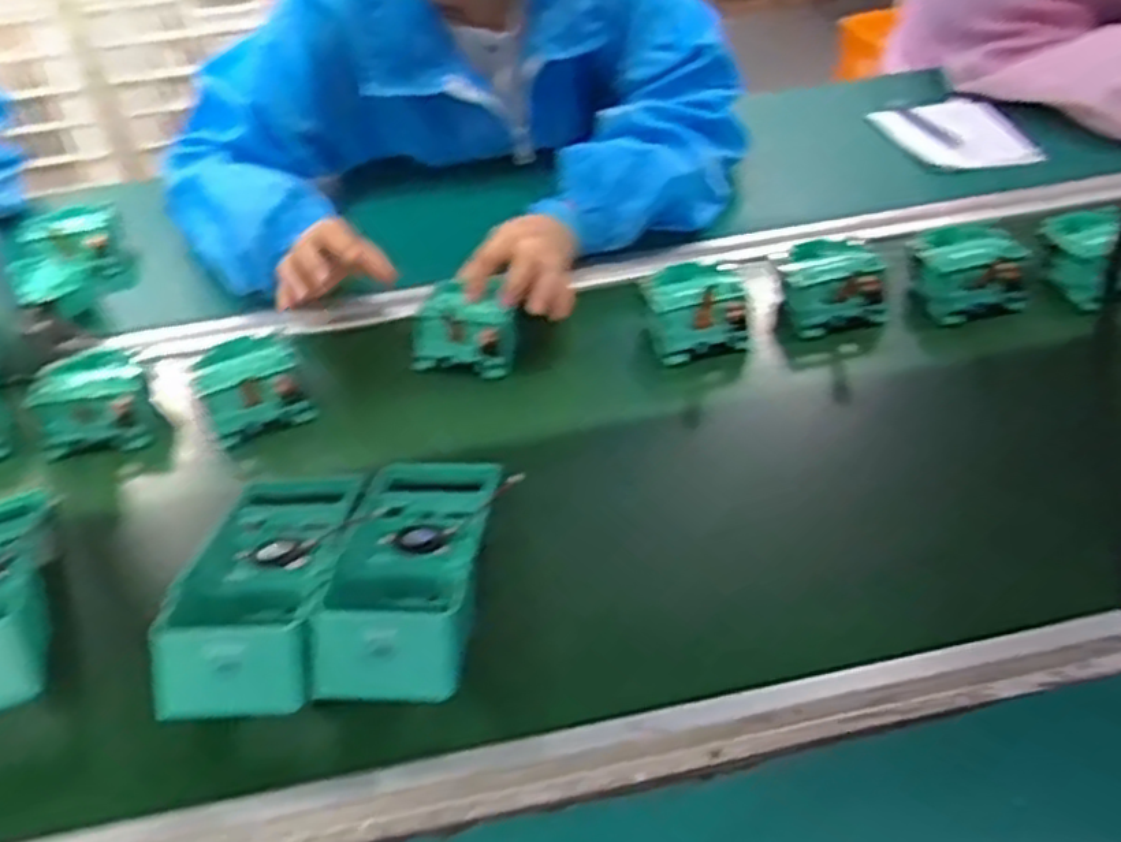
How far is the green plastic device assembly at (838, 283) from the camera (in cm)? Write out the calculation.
Edges: (780, 287), (886, 287)
Actual size ≈ 8.3 cm
Apparent size = 886 − 780 = 106 px
Focal length ≈ 950 px
Depth = focal length × actual size / apparent size = 950 × 8.3 / 106 = 74.4 cm
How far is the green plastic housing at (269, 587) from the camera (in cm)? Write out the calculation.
Edges: (276, 480), (214, 719)
Actual size ≈ 15.0 cm
Apparent size = √((276 − 214)² + (719 − 480)²) = 247 px
Depth = focal length × actual size / apparent size = 950 × 15.0 / 247 = 57.7 cm
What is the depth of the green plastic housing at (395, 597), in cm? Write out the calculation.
Edges: (426, 462), (375, 701)
Actual size ≈ 14.8 cm
Apparent size = √((426 − 375)² + (701 − 462)²) = 244 px
Depth = focal length × actual size / apparent size = 950 × 14.8 / 244 = 57.6 cm
